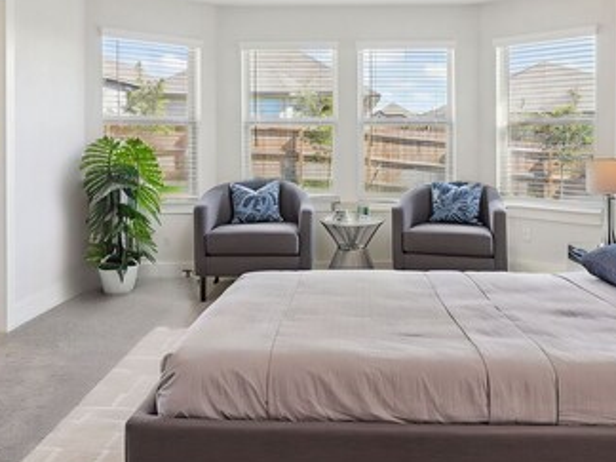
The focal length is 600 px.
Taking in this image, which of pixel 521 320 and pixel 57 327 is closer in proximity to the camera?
pixel 521 320

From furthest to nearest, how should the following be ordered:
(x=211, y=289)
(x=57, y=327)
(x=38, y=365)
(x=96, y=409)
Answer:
(x=211, y=289) > (x=57, y=327) > (x=38, y=365) > (x=96, y=409)

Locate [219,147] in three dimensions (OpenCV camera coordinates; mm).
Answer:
(-868, -844, 5987)

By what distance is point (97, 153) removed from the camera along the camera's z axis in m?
5.01

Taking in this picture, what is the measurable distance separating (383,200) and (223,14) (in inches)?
95.4

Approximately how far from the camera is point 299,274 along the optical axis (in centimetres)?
320

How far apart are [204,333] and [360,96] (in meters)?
4.11

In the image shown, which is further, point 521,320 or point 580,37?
point 580,37

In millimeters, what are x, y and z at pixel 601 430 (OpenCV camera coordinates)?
(878, 588, 1833)

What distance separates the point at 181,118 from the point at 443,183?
257cm

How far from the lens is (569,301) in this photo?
8.69 ft

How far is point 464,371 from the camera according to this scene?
6.23ft

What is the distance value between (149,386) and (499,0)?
445 centimetres

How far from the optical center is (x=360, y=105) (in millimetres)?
5833

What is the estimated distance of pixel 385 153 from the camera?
19.4 feet

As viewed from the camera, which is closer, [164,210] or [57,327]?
[57,327]

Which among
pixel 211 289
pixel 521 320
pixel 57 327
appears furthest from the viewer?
pixel 211 289

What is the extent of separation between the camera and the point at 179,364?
6.60ft

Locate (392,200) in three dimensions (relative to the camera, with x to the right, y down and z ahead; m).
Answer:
(0.84, -0.31, 5.91)

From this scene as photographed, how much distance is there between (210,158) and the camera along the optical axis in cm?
594

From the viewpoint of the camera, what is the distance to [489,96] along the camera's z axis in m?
5.59

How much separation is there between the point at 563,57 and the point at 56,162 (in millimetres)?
4329

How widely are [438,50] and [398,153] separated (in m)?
1.08
